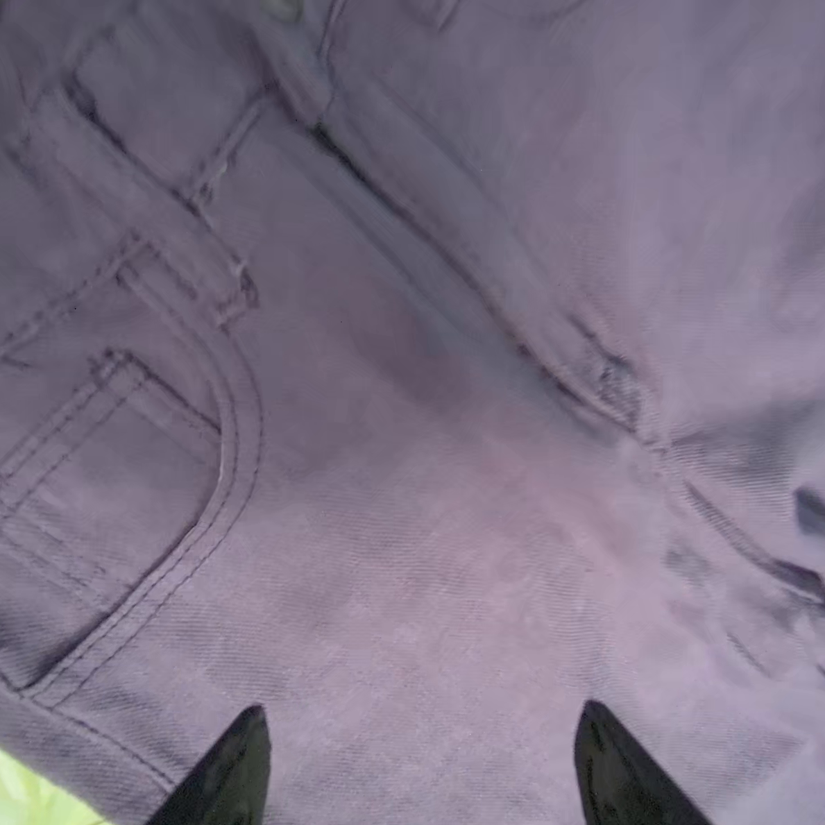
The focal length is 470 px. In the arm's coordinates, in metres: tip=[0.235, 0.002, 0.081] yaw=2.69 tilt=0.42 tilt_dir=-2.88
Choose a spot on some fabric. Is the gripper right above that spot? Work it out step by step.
Fabric: pixel (504, 400)
Spot straight below the gripper: (354, 561)
Error right in the picture ≈ 0.055 m
Error up in the picture ≈ 0.049 m
Picture right, in the arm's axes = (cos(yaw), sin(yaw)) = (cos(2.69), sin(2.69)) = (-0.900, 0.436)
Picture up, in the arm's axes = (-sin(yaw), cos(yaw)) = (-0.436, -0.900)
Move = error right × picture right + error up × picture up = 0.055 × (-0.900, 0.436) + 0.049 × (-0.436, -0.900) = (-0.071, -0.020) m
New position = tip + move = (0.235, 0.002) + (-0.071, -0.020) = (0.164, -0.018) m
Distance to move = √((-0.071)² + (-0.020)²) = 0.074 m
Lined up (within 0.02 m)? 0.074 ≥ 0.02, so no
